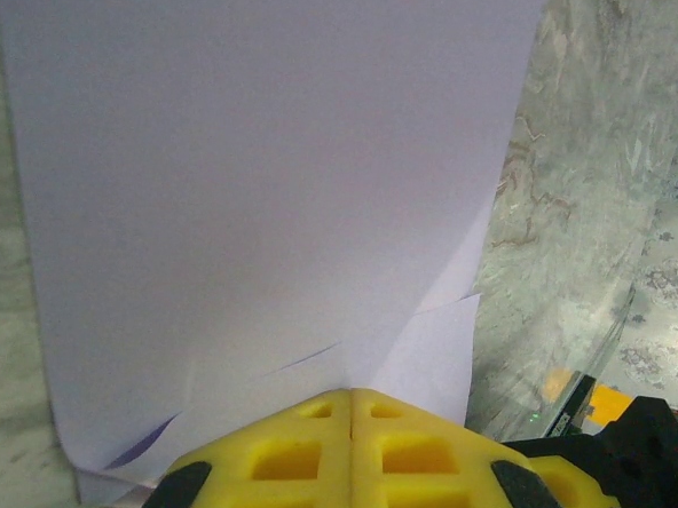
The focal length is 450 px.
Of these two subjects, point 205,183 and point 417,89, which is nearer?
point 205,183

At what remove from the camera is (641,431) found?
0.14 m

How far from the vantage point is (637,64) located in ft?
0.70

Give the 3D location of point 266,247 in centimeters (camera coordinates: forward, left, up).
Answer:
(6.6, 1.1, 0.1)

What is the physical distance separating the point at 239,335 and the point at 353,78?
0.04 meters

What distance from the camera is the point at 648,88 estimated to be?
25.0 centimetres

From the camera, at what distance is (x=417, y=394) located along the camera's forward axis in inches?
4.93

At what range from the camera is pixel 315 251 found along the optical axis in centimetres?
7.5

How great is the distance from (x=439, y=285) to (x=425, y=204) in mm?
27

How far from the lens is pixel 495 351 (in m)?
0.17

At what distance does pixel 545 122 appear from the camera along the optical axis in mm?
140

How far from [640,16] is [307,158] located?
20.4 cm

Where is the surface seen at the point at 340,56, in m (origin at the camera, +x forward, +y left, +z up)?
(0.066, 0.000, 0.029)

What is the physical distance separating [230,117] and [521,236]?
0.13 meters

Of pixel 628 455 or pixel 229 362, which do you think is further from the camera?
pixel 628 455

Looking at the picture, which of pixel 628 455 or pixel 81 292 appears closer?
pixel 81 292

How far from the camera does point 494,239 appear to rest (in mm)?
136

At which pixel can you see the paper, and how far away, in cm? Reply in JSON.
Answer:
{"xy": [268, 177], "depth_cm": 6.2}
